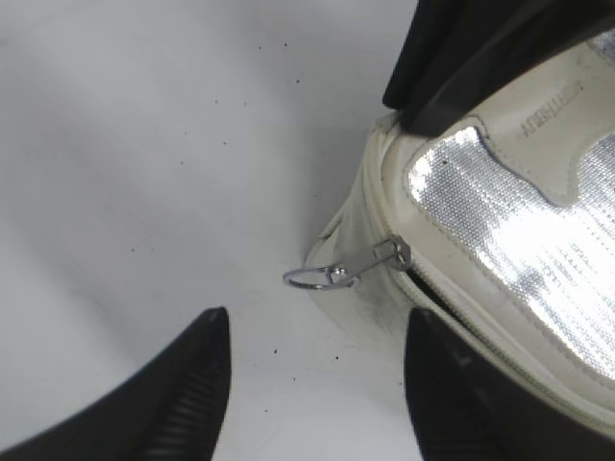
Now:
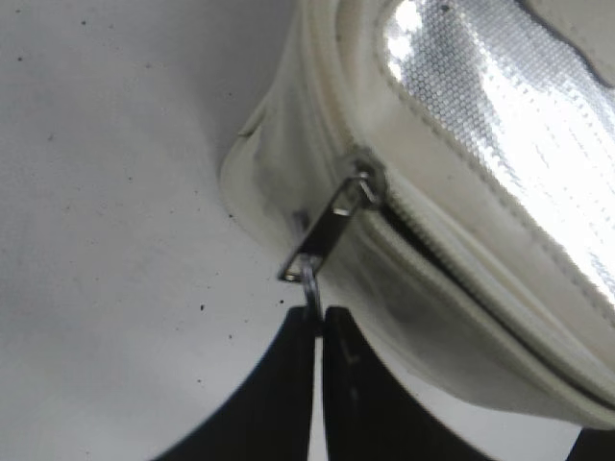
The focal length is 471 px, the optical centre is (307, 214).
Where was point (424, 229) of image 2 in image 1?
[432, 283]
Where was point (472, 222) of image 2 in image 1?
[464, 283]
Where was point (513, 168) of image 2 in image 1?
[491, 253]
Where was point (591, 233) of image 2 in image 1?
[548, 297]
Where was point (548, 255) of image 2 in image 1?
[516, 307]
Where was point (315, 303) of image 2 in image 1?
on the gripper
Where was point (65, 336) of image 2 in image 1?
hidden
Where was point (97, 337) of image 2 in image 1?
hidden
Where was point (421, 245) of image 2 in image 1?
[432, 293]
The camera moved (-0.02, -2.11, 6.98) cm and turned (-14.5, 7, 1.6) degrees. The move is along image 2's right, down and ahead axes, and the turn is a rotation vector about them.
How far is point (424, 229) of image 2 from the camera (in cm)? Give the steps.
Match in image 1: (432, 283)
Lens distortion: small
Without the rotation = (432, 283) rotated by (14.5, -7, -1.6) degrees = (372, 160)
Disparity in y = 160 − 229 = -69 px
Pixels from centre = 160 − 214 = -54 px
Depth = (focal length × move down − pixels from centre × move ahead) ÷ disparity = (471 × (-2.11) − (-54) × 6.98) ÷ (-69) = (-993.81 − (-376.92)) ÷ (-69) = -616.89 ÷ (-69) = 8.9 cm
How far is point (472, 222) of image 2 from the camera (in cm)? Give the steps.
Match in image 1: (464, 283)
Lens distortion: small
Without the rotation = (464, 283) rotated by (14.5, -7, -1.6) degrees = (402, 159)
Disparity in x = 402 − 472 = -70 px
Pixels from centre = 402 − 307 = 95 px
Depth = (focal length × move right − pixels from centre × move ahead) ÷ disparity = (471 × (-0.02) − 95 × 6.98) ÷ (-70) = (-9.42 − 663.1) ÷ (-70) = -672.52 ÷ (-70) = 9.6 cm
